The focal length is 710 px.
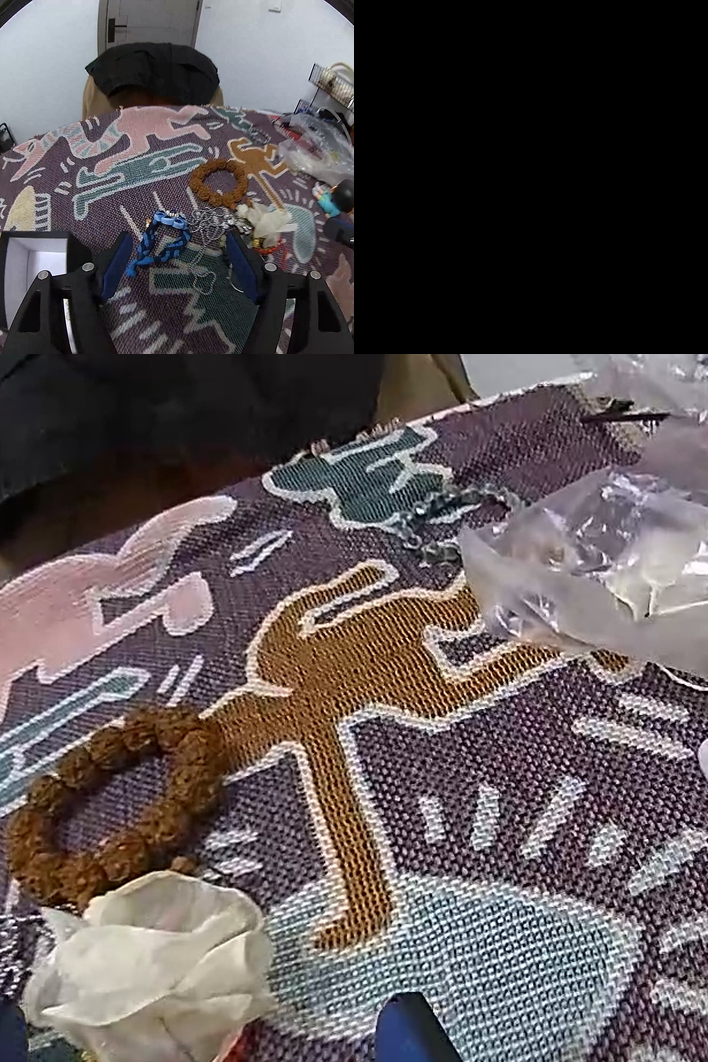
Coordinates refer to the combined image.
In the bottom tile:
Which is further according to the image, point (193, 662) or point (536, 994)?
point (193, 662)

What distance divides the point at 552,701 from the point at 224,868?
129 millimetres

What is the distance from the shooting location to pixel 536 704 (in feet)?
0.804

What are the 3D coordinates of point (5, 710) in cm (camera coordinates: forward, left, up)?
(35.9, 19.1, 0.3)

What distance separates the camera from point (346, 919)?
205 mm

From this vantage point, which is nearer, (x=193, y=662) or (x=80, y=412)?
(x=193, y=662)

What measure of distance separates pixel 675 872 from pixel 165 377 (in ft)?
1.873

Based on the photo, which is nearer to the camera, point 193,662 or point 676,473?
point 676,473

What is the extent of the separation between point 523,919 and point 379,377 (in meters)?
0.501

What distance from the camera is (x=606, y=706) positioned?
23.6 centimetres

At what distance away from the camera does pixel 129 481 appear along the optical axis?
2.009 ft

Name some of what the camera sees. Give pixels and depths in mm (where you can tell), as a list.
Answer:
- cream pouch (162, 976): 167 mm
- brown bead bracelet (117, 804)

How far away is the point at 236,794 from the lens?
0.256 metres

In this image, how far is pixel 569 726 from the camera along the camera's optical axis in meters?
0.234

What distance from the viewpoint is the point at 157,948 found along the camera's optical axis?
16.9 centimetres

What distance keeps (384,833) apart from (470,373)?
1.666m

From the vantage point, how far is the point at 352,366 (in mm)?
551

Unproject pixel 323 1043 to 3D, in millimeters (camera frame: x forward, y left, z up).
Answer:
(177, 6, -90)
